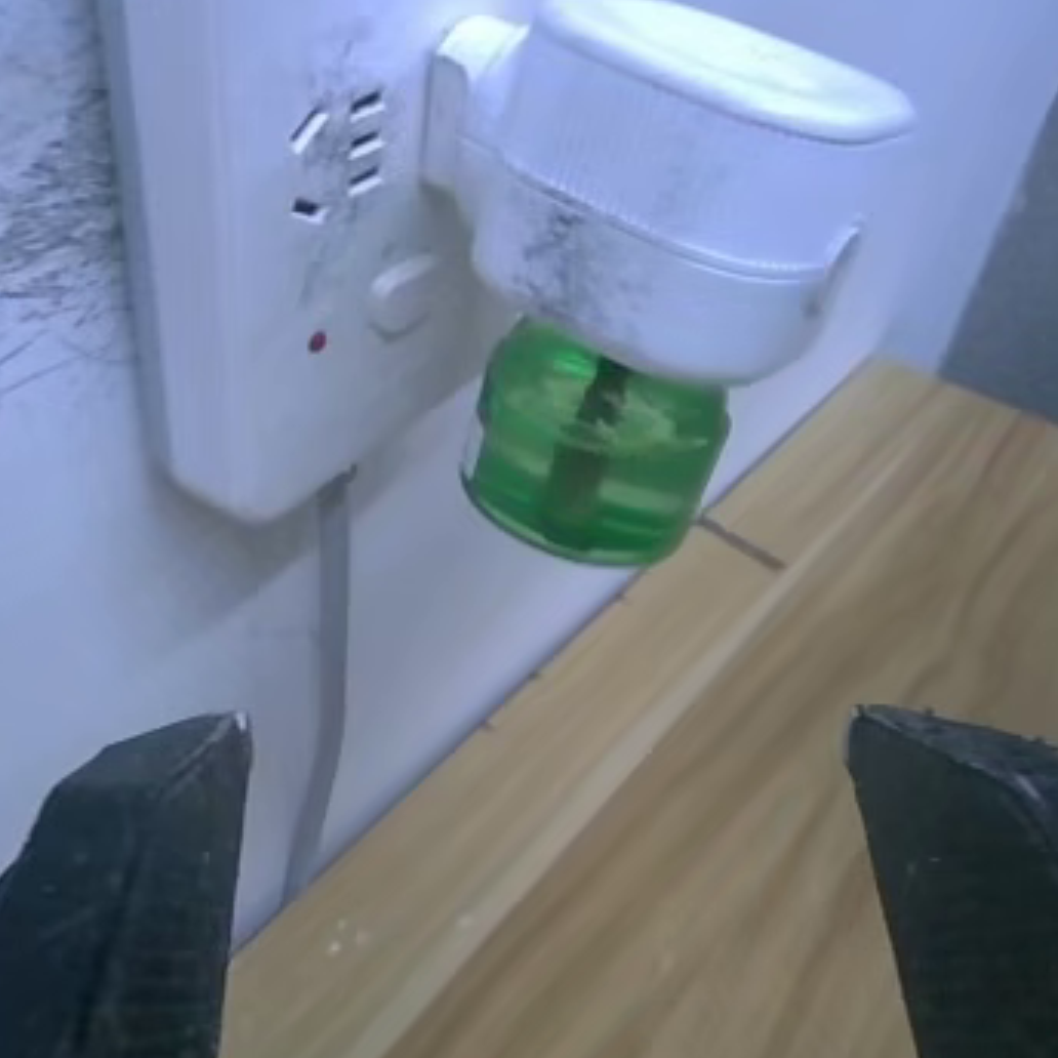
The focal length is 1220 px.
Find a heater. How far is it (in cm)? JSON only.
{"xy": [684, 161], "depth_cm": 15.3}
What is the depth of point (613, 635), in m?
0.462
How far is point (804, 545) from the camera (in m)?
0.511
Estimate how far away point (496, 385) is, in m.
0.191
